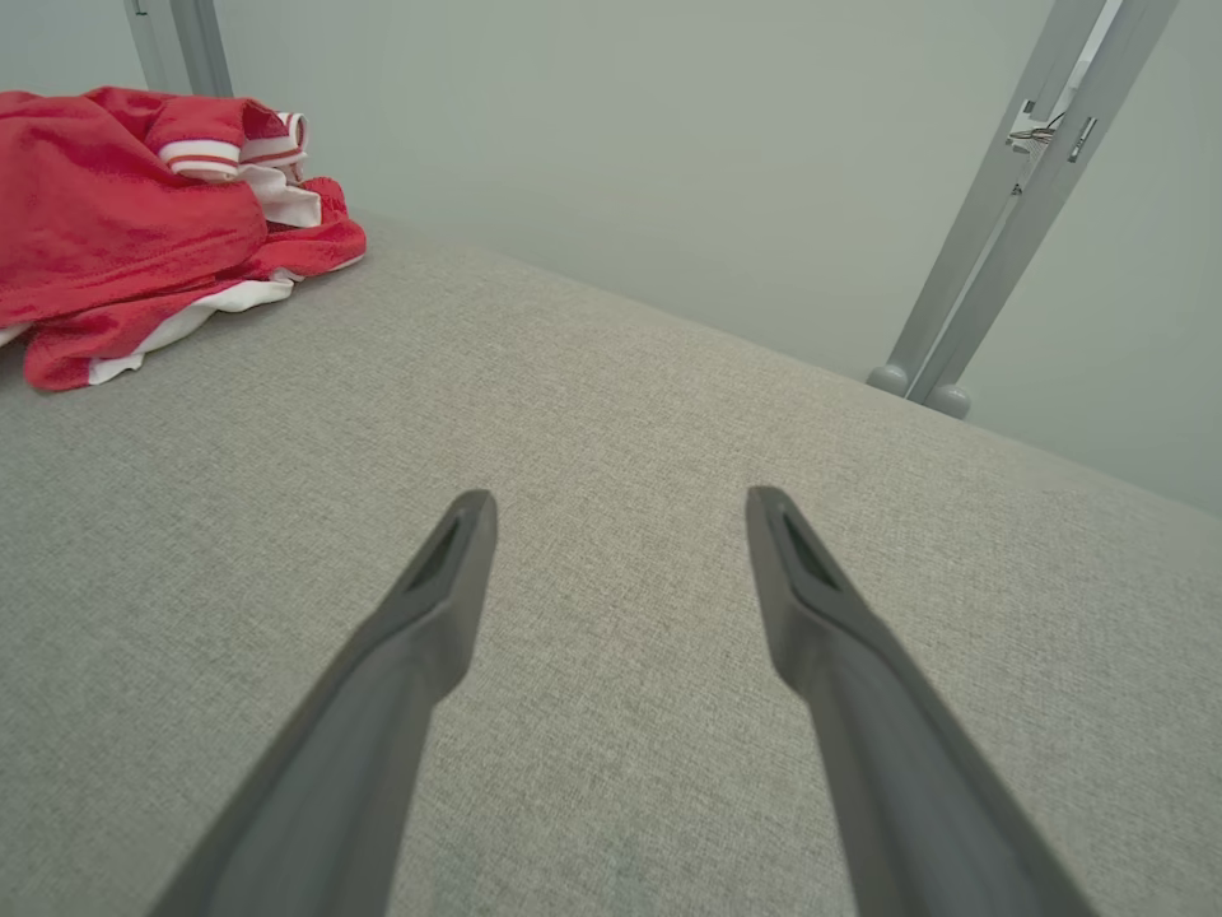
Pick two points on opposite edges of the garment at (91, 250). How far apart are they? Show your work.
Physical size ≈ 15.3 cm
Edge pixels: (64, 97), (114, 376)
Size in pixels = √((114 - 64)² + (376 - 97)²) = 283 px
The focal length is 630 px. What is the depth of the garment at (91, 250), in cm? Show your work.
Depth = focal length × physical size / size in pixels = 630 × 15.3 / 283 = 34.1 cm
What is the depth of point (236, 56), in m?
0.847
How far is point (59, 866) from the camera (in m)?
0.180
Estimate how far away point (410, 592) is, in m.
0.083
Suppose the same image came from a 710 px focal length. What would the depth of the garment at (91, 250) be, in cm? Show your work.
Depth = focal length × physical size / size in pixels = 710 × 15.3 / 283 = 38.4 cm
